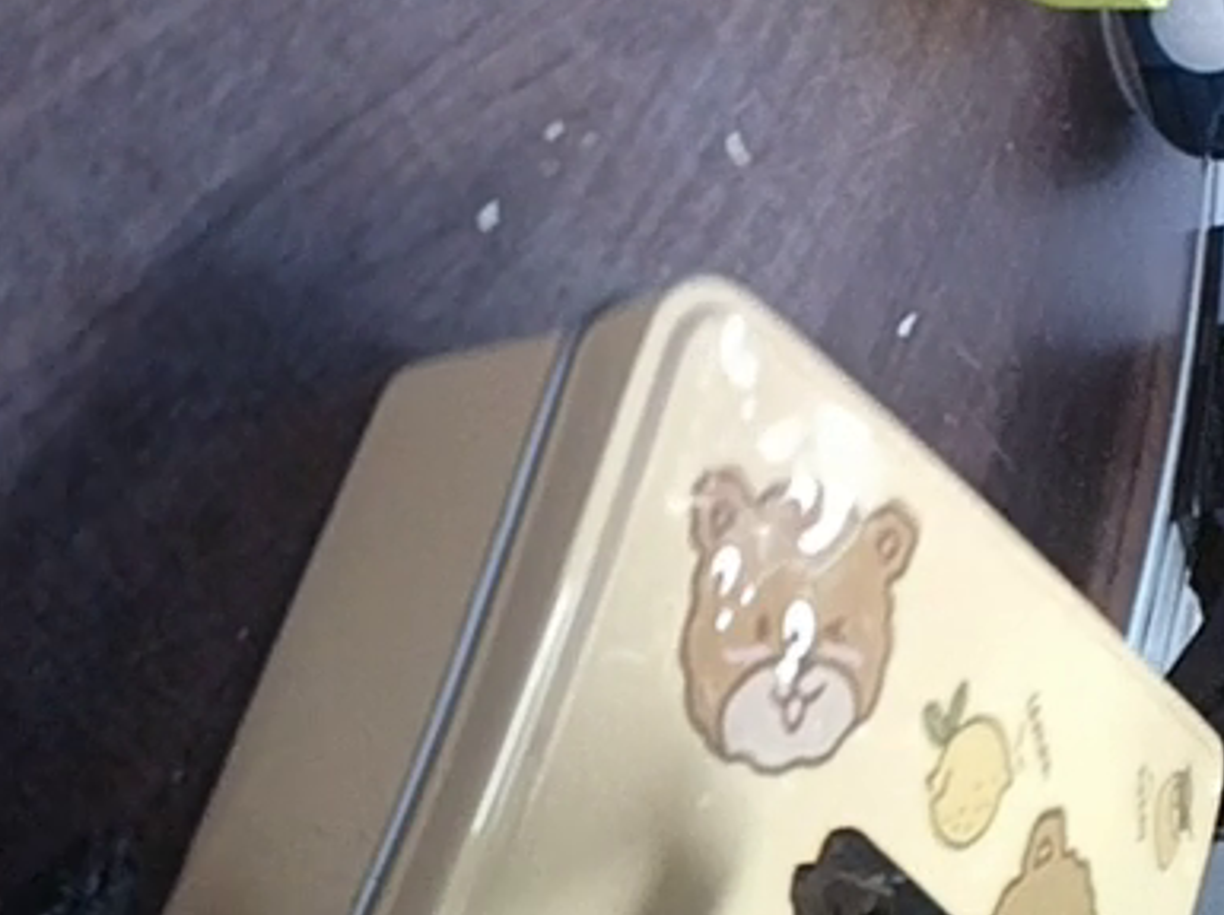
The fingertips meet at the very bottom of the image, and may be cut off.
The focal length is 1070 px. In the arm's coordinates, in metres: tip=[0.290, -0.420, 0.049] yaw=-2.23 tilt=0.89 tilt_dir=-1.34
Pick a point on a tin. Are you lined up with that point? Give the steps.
Tin: pixel (691, 722)
Where the gripper would land, going straight down: (474, 890)
Gap right in the image ≈ 0.018 m
Gap up in the image ≈ 0.016 m
Image right, in the arm's axes = (cos(yaw), sin(yaw)) = (cos(-2.23), sin(-2.23)) = (-0.612, -0.790)
Image up, in the arm's axes = (-sin(yaw), cos(yaw)) = (0.790, -0.612)
Move = gap right × image right + gap up × image up = 0.018 × (-0.612, -0.790) + 0.016 × (0.790, -0.612) = (0.002, -0.024) m
New position = tip + move = (0.290, -0.420) + (0.002, -0.024) = (0.292, -0.444) m
Length of the move = √(0.002² + (-0.024)²) = 0.024 m
Lined up (within 0.02 m)? 0.024 ≥ 0.02, so no
